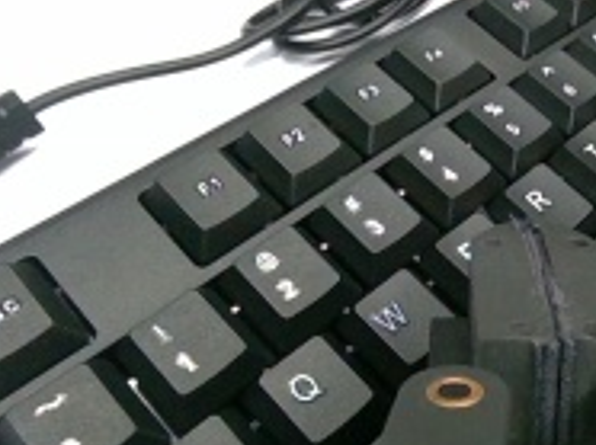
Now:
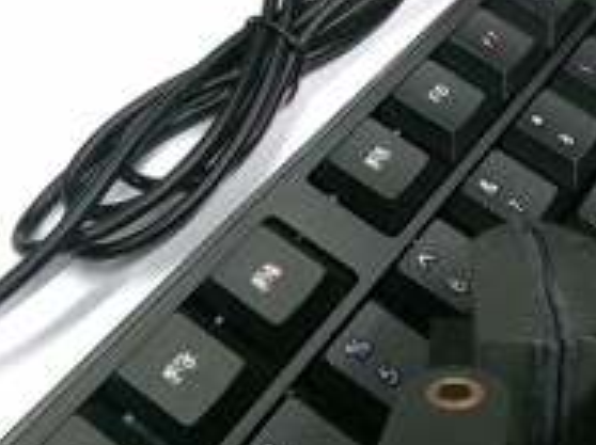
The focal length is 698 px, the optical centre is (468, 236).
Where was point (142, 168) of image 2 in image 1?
[331, 8]
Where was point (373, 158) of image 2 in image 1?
[513, 5]
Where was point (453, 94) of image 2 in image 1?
out of view
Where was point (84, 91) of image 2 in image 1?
out of view
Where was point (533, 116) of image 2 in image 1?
out of view
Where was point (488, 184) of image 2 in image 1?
out of view
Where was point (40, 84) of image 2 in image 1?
out of view
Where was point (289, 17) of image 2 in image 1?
out of view
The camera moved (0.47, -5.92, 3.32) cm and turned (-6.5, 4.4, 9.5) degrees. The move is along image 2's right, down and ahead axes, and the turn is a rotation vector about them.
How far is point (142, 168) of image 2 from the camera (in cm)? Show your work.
Same point in image 1: (331, 8)
Lens distortion: small
Corrected for the turn = (331, 8) rotated by (6.5, -4.4, -9.5) degrees = (222, -56)
Parallax in y = -56 − 168 = -224 px
Pixels from centre = -56 − 236 = -292 px
Depth = (focal length × move down − pixels from centre × move ahead) / parallax = (698 × (-5.92) − (-292) × 3.32) / (-224) = (-4132.16 − (-969.44)) / (-224) = -3162.72 / (-224) = 14.1 cm
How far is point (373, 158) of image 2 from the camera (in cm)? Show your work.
Same point in image 1: (513, 5)
Lens distortion: small
Corrected for the turn = (513, 5) rotated by (6.5, -4.4, -9.5) degrees = (413, -86)
Parallax in y = -86 − 158 = -244 px
Pixels from centre = -86 − 236 = -322 px
Depth = (focal length × move down − pixels from centre × move ahead) / parallax = (698 × (-5.92) − (-322) × 3.32) / (-244) = (-4132.16 − (-1069.04)) / (-244) = -3063.12 / (-244) = 12.6 cm
